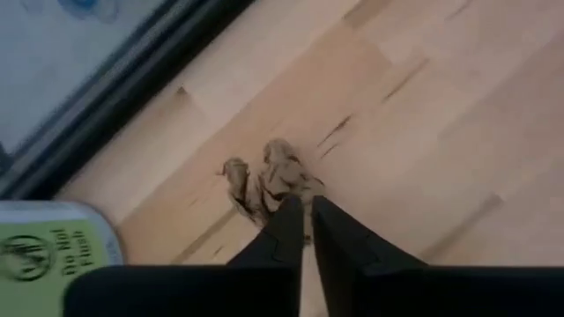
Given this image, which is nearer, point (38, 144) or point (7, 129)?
point (38, 144)

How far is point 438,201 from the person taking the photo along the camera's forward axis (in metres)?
0.14

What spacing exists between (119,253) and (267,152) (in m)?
0.11

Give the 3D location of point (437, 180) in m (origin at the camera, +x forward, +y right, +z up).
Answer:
(0.144, 0.077, -0.009)

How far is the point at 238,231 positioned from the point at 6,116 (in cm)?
22.1

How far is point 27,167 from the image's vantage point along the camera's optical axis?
0.19 meters

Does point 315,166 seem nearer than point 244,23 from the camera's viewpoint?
Yes

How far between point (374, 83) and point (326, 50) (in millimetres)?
35

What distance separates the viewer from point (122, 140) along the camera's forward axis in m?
0.20

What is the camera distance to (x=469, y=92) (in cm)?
14.6

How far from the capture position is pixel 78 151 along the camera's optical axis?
0.19 metres

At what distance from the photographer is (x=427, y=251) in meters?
0.14

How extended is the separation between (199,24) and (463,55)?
15.3 centimetres

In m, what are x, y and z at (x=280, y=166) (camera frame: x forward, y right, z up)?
(0.146, -0.002, -0.003)

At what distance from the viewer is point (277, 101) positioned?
0.17 m

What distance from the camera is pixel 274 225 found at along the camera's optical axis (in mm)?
78

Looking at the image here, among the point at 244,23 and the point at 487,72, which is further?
the point at 244,23

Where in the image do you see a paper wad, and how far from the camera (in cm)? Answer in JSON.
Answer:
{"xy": [268, 176], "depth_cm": 14.7}
